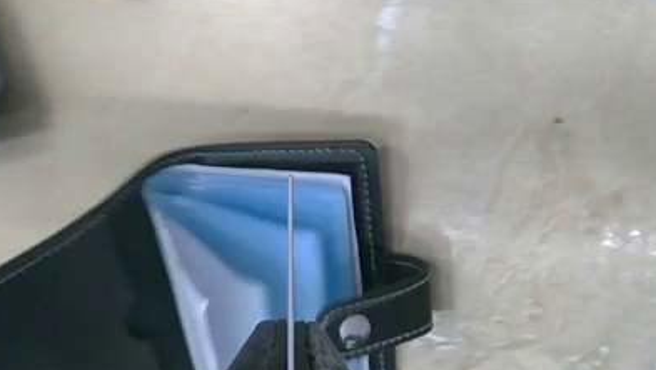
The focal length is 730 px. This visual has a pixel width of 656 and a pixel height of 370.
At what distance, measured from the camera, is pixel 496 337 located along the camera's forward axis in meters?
0.234

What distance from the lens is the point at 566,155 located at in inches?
8.22

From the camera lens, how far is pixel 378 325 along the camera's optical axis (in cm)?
22.0

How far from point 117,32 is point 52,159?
0.071 metres

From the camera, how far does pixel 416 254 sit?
24.0 cm

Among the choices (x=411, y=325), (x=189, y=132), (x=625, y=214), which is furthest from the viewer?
(x=189, y=132)

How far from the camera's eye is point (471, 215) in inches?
8.94

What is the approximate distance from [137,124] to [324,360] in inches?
7.44

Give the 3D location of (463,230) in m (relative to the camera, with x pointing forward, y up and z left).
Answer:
(0.230, -0.015, -0.042)

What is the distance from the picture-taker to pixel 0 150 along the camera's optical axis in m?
0.322

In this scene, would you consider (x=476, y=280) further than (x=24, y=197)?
No

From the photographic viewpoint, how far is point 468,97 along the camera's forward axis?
217 millimetres

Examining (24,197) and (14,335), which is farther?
(24,197)

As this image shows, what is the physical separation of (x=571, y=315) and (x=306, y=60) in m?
0.115

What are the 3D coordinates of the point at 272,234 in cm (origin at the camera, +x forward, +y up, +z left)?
(22.7, -1.6, 1.7)

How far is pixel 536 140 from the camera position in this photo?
0.693 ft

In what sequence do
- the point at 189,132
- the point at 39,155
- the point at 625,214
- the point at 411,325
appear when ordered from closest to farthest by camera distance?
the point at 625,214 → the point at 411,325 → the point at 189,132 → the point at 39,155

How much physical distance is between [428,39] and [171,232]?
10.2 centimetres

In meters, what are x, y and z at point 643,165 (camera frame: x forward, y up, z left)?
(0.200, 0.005, -0.086)

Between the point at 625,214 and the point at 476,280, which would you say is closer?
the point at 625,214

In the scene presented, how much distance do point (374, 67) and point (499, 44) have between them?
0.039m

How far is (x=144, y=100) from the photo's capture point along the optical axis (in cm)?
27.5

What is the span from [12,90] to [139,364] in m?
0.135
